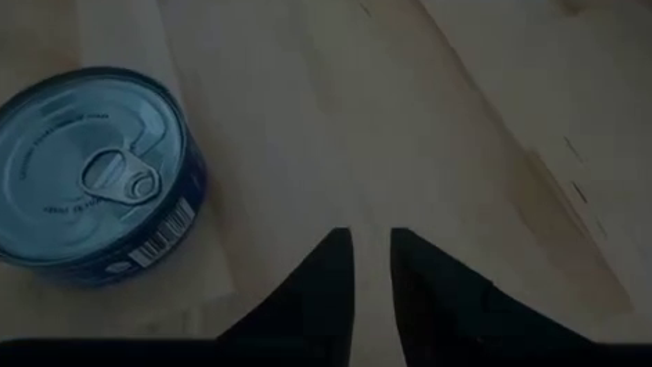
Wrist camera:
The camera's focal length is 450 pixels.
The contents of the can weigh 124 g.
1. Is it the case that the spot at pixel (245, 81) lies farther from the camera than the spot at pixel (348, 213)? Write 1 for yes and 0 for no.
1
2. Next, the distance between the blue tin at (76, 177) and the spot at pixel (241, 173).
About 6.4 centimetres.
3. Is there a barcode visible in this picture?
Yes, a barcode is visible in the picture.
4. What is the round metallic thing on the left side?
A tin can
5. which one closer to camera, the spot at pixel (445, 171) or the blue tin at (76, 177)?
The blue tin at (76, 177) is closest.
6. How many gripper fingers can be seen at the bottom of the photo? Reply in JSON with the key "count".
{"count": 2}
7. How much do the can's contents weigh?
The can's contents weigh 124 g.
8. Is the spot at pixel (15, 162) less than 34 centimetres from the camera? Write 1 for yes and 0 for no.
1
